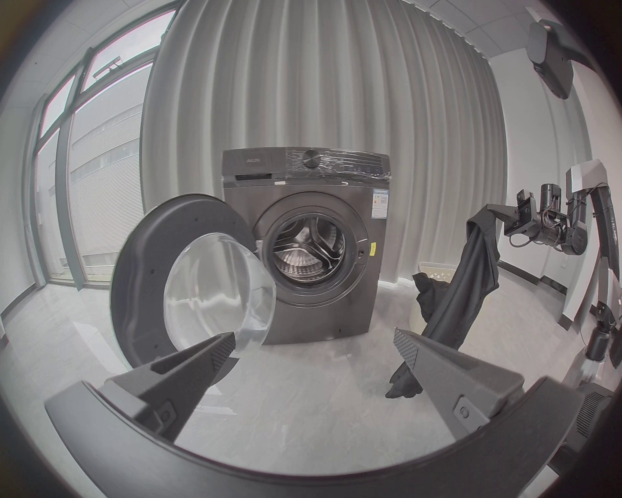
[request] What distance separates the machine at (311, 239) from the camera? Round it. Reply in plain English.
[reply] The distance from the camera to the machine at (311, 239) is 0.89 m.
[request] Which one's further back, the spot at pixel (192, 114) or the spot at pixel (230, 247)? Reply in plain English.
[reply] Of the spot at pixel (192, 114) and the spot at pixel (230, 247), the more remote from the camera is the spot at pixel (192, 114).
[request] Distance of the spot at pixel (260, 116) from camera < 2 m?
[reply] Yes.
